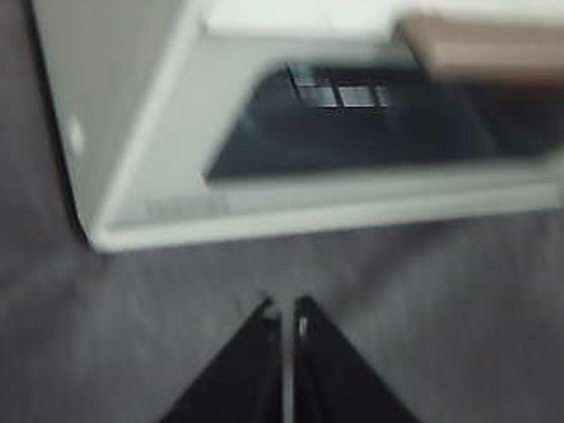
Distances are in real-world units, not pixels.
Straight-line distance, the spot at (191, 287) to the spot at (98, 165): 10 cm.
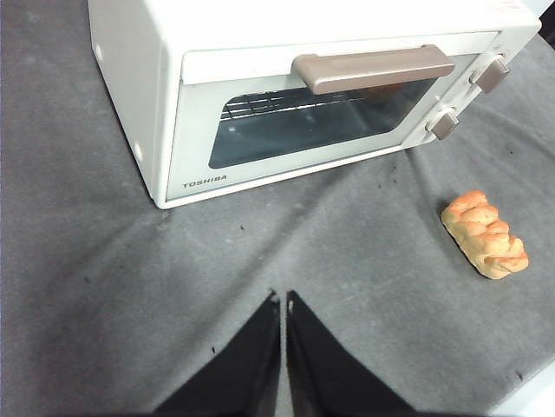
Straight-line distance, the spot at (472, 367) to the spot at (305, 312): 38 cm.
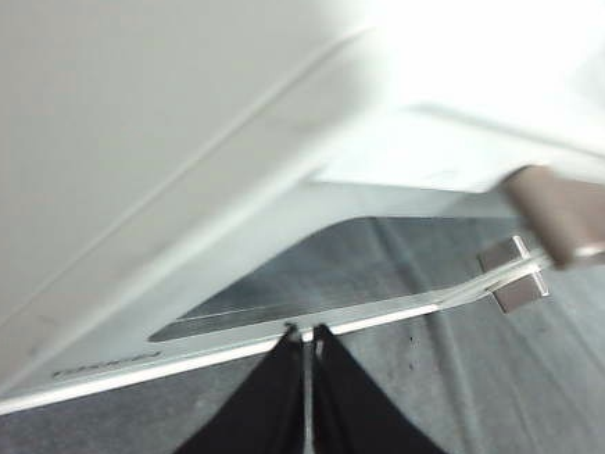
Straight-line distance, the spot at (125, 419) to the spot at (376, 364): 18 cm.
